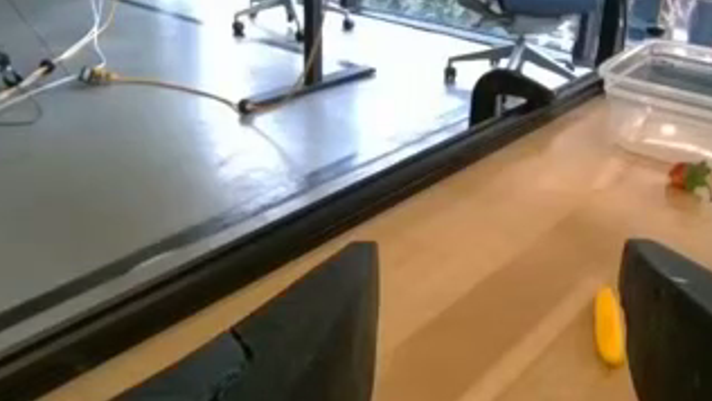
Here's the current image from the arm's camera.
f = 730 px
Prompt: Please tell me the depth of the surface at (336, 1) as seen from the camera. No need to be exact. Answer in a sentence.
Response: The distance between the lens and the surface at (336, 1) is 4.4 m.

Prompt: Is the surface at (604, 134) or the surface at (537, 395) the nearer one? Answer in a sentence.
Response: In the depth comparison of the surface at (604, 134) and the surface at (537, 395), the closer one is the surface at (537, 395).

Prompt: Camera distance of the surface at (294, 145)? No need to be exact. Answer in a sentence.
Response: The camera is separated from the surface at (294, 145) by 2.7 m.

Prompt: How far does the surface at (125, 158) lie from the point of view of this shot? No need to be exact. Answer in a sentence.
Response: Along the camera's viewing axis, the surface at (125, 158) is 2.6 m out.

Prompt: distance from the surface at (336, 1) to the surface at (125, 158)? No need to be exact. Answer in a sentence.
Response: As the crow flies, the surface at (336, 1) to the surface at (125, 158) is 2.2 m.

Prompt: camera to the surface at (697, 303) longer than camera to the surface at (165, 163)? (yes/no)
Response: No

